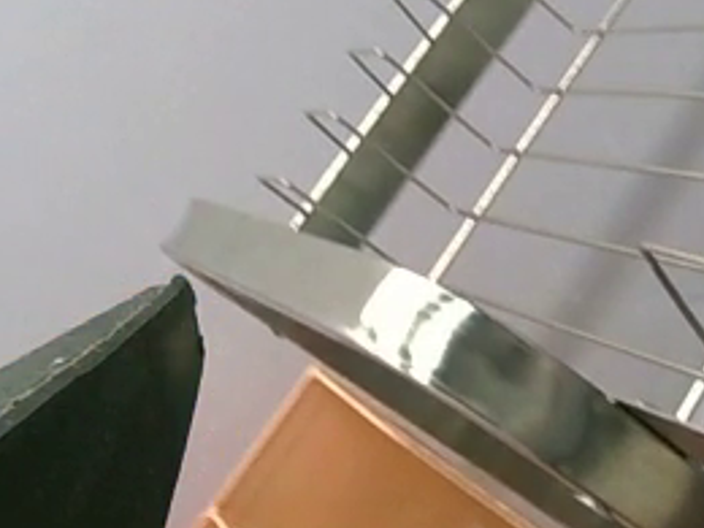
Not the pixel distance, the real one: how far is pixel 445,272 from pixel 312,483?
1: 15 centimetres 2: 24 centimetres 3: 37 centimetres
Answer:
1
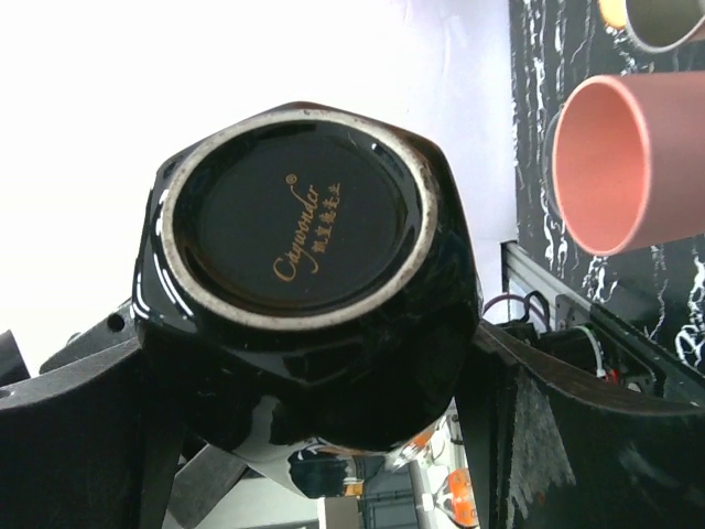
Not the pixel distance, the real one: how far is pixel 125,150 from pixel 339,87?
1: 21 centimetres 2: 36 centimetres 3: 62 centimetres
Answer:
2
